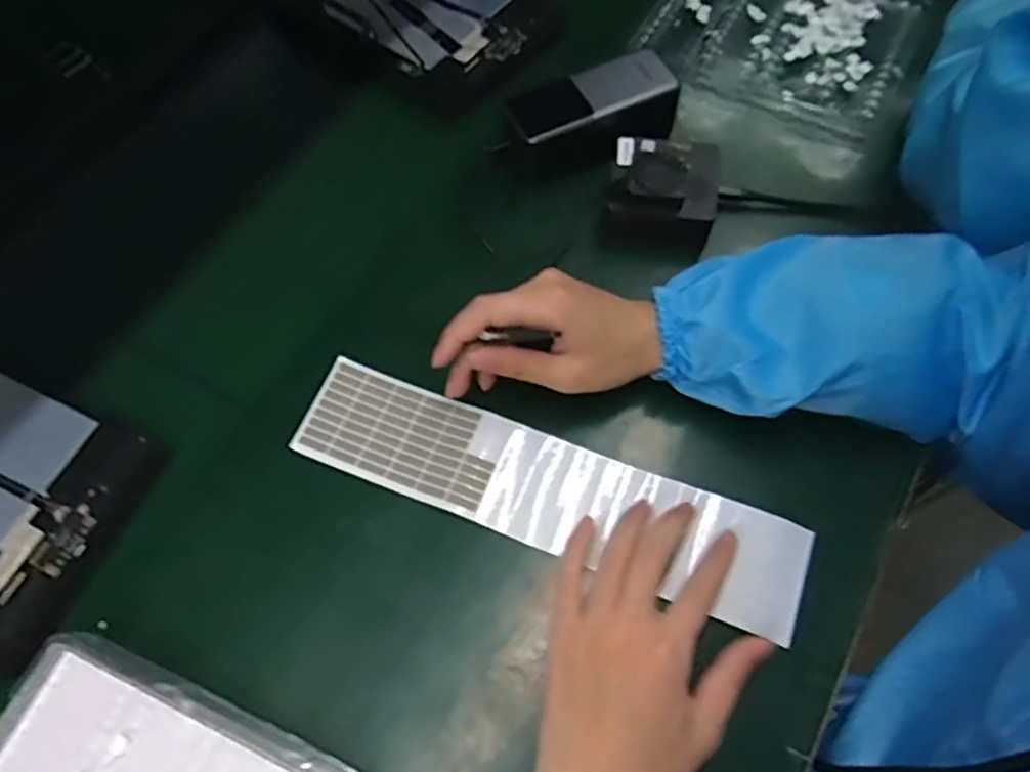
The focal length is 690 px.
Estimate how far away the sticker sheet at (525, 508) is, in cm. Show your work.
Endpoints: (314, 396), (801, 590)
Actual span ≈ 32.6 cm
Span in pixels = sqrt((801 - 314)^2 + (590 - 396)^2) = 524 px
Depth = focal length * actual span / span in pixels = 690 * 32.6 / 524 = 42.9 cm
